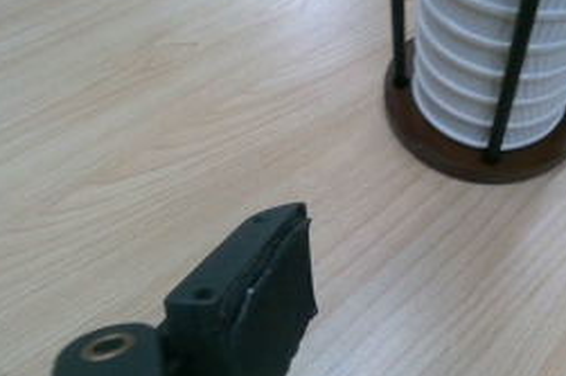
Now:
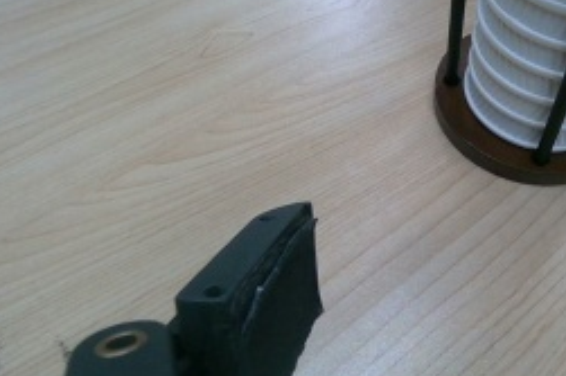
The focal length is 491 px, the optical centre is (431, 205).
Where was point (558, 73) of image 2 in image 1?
[498, 73]
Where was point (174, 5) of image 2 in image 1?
[115, 17]
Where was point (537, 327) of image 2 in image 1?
[492, 328]
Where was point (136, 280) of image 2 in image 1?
[82, 306]
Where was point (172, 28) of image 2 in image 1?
[114, 41]
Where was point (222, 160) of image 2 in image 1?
[168, 177]
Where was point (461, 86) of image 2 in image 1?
[409, 88]
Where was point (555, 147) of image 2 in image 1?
[504, 145]
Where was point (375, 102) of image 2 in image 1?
[325, 108]
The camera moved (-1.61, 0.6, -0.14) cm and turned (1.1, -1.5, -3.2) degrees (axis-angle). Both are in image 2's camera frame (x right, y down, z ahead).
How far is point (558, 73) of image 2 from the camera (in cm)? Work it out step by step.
Same point in image 1: (498, 73)
Lens distortion: small
Corrected for the turn = (498, 73) rotated by (-1.1, 1.5, 3.2) degrees = (518, 87)
Shift in x = 518 - 558 = -40 px
Pixels from centre = 518 - 431 = 87 px
Depth = (focal length * move right - pixels from centre * move ahead) / shift = (491 * (-1.61) - 87 * (-0.14)) / (-40) = (-790.51 - (-12.18)) / (-40) = -778.33 / (-40) = 19.5 cm
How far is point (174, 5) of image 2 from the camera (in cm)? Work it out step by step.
Same point in image 1: (115, 17)
Lens distortion: small
Corrected for the turn = (115, 17) rotated by (-1.1, 1.5, 3.2) degrees = (145, 14)
Shift in x = 145 - 174 = -29 px
Pixels from centre = 145 - 431 = -286 px
Depth = (focal length * move right - pixels from centre * move ahead) / shift = (491 * (-1.61) - (-286) * (-0.14)) / (-29) = (-790.51 - 40.04) / (-29) = -830.55 / (-29) = 28.6 cm
